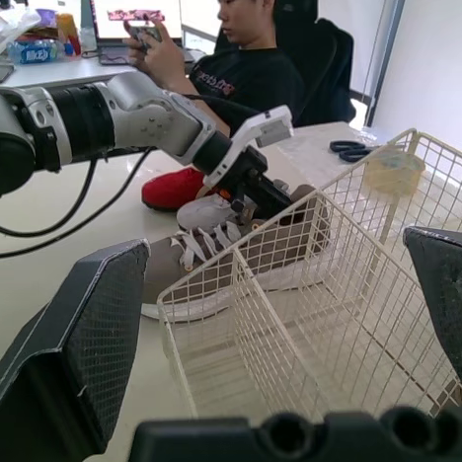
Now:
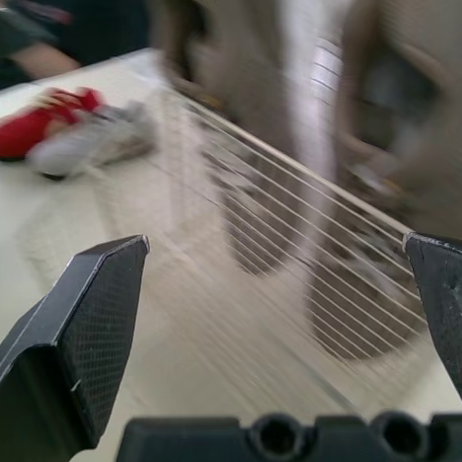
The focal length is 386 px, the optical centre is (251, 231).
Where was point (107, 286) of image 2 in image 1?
on the gripper
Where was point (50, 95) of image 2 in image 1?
hidden
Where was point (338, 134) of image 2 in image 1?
out of view
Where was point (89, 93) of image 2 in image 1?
hidden
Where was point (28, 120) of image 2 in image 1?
[185, 180]
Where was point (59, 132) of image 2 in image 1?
[209, 196]
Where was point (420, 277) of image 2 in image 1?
on the gripper
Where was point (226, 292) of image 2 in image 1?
[329, 397]
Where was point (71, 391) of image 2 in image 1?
on the gripper
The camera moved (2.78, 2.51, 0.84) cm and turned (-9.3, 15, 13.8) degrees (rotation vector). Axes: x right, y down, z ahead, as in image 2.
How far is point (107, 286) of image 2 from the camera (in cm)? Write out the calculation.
Match in image 1: it moves with the camera, so can't triangulate
Depth by eye ~ 7.6 cm
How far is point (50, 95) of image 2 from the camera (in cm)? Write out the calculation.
Match in image 1: hidden, so can't triangulate
Depth by eye ~ 51.8 cm
